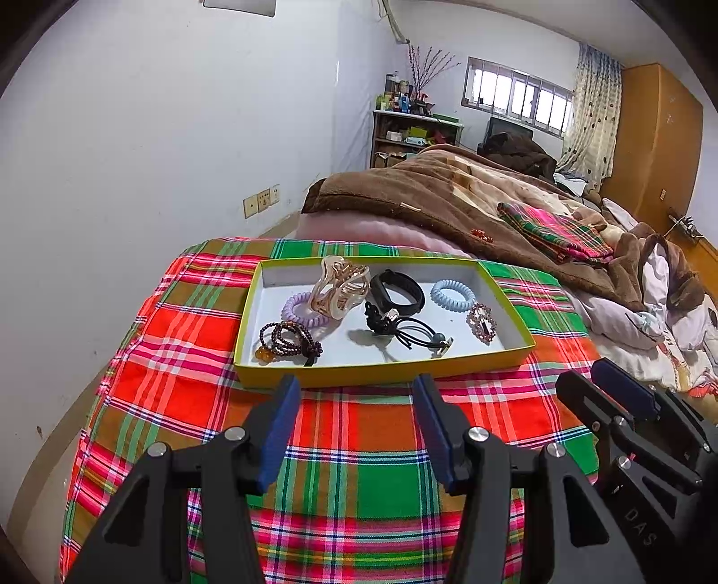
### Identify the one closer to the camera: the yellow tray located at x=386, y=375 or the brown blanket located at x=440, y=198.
the yellow tray

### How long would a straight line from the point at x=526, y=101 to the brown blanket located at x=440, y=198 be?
93.6 inches

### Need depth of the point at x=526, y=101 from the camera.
63.6 inches

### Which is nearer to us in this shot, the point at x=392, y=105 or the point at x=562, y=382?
the point at x=562, y=382

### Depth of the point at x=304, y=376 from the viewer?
8.2 inches

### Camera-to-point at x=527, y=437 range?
7.6 inches

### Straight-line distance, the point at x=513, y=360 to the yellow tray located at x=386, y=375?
5.2 inches

